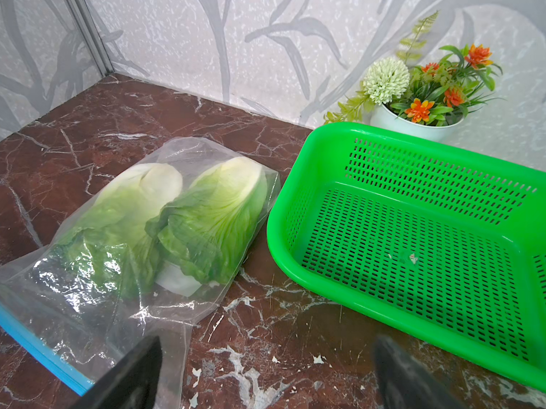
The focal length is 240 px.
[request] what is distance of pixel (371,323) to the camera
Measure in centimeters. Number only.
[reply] 30.9
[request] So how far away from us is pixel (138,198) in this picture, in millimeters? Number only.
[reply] 295
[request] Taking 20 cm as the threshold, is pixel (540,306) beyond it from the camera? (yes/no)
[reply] yes
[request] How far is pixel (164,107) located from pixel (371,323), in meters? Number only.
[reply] 0.580
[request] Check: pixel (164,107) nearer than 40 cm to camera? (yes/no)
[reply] no
